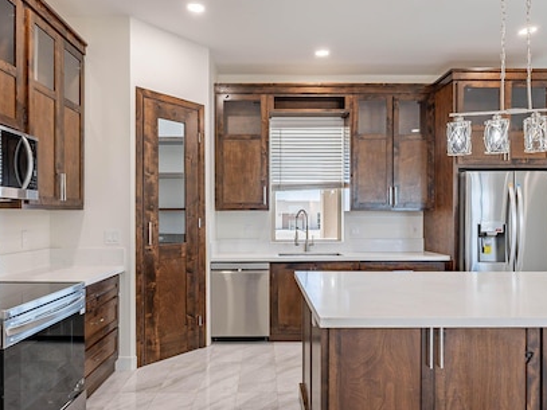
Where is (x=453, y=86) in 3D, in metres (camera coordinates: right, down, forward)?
(1.74, -1.15, 4.33)

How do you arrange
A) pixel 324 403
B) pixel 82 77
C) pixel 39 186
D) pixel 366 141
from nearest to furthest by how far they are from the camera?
pixel 324 403 < pixel 39 186 < pixel 82 77 < pixel 366 141

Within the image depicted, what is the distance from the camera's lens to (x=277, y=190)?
499cm

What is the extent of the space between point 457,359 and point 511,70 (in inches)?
136

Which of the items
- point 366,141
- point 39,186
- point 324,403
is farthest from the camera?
point 366,141

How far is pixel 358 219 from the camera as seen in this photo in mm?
5069

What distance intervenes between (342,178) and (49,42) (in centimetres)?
309

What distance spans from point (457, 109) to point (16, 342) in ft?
13.4

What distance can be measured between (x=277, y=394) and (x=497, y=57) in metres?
3.88

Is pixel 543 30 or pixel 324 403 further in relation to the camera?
pixel 543 30

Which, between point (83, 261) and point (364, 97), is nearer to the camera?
point (83, 261)

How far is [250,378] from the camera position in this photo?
3396 mm

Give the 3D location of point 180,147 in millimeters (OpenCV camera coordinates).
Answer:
(-831, -514, 3914)

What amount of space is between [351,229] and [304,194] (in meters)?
0.67

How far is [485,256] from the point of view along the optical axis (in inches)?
167

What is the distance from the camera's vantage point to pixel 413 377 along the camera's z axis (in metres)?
1.93

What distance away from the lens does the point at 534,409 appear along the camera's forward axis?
195 centimetres

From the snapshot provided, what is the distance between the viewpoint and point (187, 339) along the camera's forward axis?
3937 millimetres

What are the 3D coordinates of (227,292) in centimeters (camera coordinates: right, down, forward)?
(-45, 86, 430)

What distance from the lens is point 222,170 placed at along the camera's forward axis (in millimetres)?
4641

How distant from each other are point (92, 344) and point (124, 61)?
87.4 inches

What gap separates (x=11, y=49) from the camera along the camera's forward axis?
2.55 meters

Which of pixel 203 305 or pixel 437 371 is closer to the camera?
pixel 437 371
